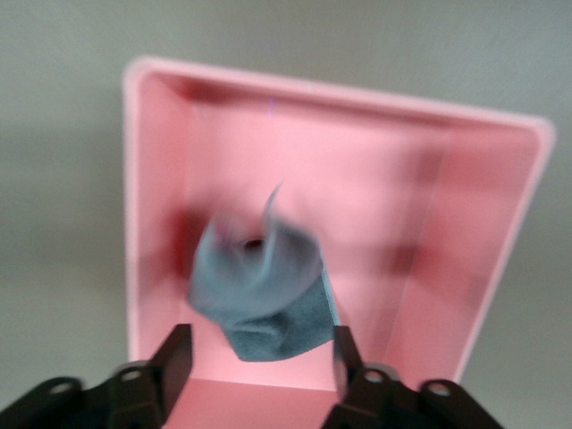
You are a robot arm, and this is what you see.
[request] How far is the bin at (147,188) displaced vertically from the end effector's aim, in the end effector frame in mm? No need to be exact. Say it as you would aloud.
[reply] Seventy millimetres up.
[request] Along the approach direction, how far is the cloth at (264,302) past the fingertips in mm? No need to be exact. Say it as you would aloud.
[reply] One hundred two millimetres.
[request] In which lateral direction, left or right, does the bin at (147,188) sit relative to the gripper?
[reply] Left.
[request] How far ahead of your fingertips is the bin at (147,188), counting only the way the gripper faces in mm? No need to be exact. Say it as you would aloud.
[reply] Sixty-five millimetres.
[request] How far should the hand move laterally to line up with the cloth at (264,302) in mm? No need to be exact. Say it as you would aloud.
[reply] Six millimetres left.
